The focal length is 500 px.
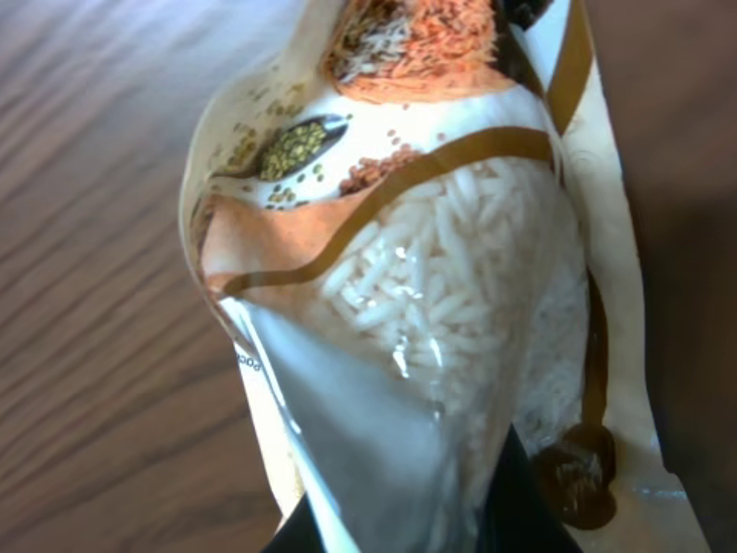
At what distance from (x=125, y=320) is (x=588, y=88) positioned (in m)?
0.107

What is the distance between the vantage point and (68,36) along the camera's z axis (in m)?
0.096

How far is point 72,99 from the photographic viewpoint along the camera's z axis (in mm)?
99

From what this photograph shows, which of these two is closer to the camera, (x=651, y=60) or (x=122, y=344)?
(x=651, y=60)

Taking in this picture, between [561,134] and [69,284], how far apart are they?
0.107m

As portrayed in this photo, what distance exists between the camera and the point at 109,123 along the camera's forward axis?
100 millimetres

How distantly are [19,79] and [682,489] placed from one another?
166 mm

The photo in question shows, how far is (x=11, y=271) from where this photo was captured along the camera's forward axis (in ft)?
0.362

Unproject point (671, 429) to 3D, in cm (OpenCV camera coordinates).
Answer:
(6.8, 3.4, 10.9)

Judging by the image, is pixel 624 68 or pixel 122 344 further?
pixel 122 344

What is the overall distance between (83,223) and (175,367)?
3.7 centimetres

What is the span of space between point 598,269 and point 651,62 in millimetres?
40

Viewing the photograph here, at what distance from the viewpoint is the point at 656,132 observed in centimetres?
9.2

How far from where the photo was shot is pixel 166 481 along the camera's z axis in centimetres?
12.2

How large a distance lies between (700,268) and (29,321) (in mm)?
145

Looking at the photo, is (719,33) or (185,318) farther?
(185,318)

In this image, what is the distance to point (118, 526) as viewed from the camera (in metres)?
0.127

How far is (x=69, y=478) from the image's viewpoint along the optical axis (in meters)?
0.124

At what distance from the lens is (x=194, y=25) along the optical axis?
0.094 meters

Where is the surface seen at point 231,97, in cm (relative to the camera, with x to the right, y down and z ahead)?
(-2.6, -3.4, 9.6)

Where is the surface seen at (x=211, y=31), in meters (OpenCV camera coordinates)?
(-0.029, -0.046, 0.094)
